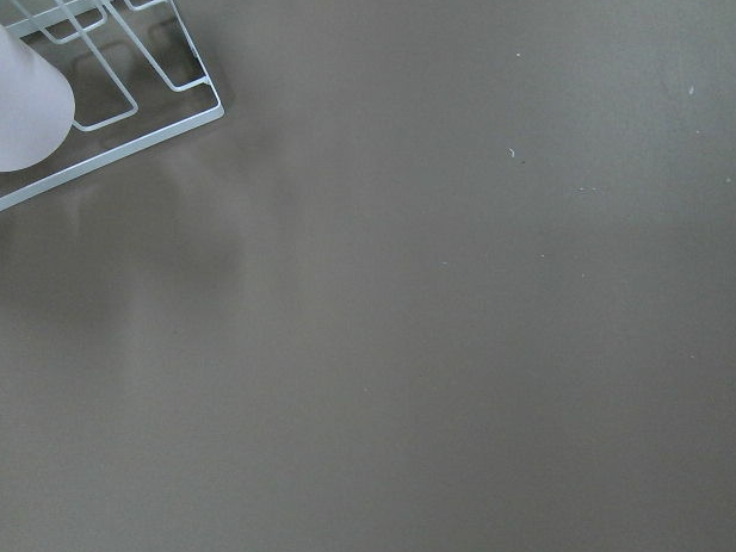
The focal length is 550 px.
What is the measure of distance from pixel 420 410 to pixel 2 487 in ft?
0.94

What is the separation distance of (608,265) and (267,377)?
0.27 m

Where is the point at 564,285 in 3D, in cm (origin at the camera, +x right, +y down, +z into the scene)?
(14.9, 0.7, 41.8)

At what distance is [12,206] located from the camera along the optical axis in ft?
1.35

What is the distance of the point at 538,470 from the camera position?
390 mm

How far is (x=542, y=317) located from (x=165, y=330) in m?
0.28

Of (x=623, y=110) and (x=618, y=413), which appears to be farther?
(x=623, y=110)

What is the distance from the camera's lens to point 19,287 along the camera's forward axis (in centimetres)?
39.9

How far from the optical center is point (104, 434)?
1.252 feet

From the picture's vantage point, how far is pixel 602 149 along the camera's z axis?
0.44 meters

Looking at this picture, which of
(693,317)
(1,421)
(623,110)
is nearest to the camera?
(1,421)

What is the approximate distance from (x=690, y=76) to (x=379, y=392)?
0.37m

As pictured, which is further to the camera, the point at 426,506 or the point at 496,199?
the point at 496,199

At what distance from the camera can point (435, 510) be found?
0.38 meters

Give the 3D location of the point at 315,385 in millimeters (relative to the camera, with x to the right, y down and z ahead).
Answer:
(-37, 78, 395)

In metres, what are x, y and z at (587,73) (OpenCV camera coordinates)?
(0.181, -0.167, 0.455)

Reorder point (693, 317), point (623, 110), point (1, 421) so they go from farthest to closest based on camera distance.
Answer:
point (623, 110) > point (693, 317) > point (1, 421)

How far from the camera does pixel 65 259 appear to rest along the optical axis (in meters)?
0.40

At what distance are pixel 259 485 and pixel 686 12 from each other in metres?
0.52

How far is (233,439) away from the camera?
1.262ft

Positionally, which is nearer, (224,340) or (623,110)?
(224,340)

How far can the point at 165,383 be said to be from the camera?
39.0 centimetres

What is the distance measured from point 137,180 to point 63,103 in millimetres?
87
